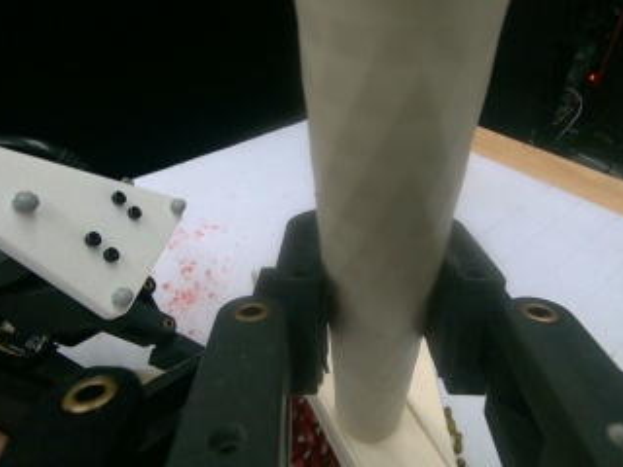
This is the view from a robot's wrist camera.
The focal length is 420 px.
What is the depth value of the spot at 73,351?
(A) 2.6 inches
(B) 5.2 inches
(C) 1.3 inches
(D) 10.4 inches
(D) 10.4 inches

Find the depth of the pale plate at 49,228.
(A) 3.2 inches
(B) 4.7 inches
(B) 4.7 inches

Can you tell me whether the spot at 514,154 or the spot at 536,288 is closer to the camera?
(A) the spot at 536,288
(B) the spot at 514,154
(A) the spot at 536,288

Does the spot at 154,107 appear deeper in the image than the spot at 571,106?
(A) No
(B) Yes
(A) No

does the spot at 183,312 sit further than 6 inches away from the lens
(A) No
(B) Yes
(B) Yes

How far does the spot at 94,125 lie from the point of view of this shot?
(A) 35.4 inches
(B) 24.8 inches
(C) 17.4 inches
(D) 50.5 inches
(A) 35.4 inches

